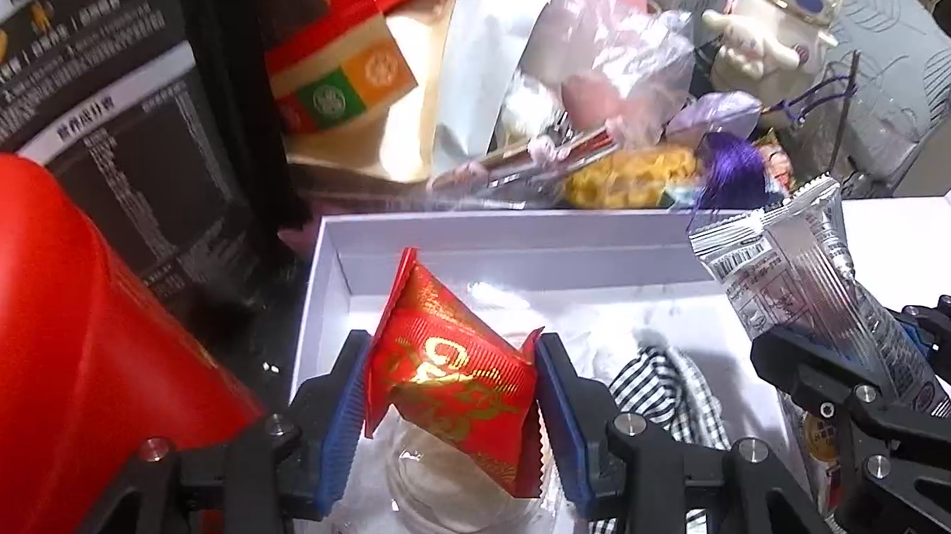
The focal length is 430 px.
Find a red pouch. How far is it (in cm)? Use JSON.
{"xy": [442, 368], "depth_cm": 9.8}
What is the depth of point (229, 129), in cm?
14.0
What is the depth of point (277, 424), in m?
0.07
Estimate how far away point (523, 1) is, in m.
0.18
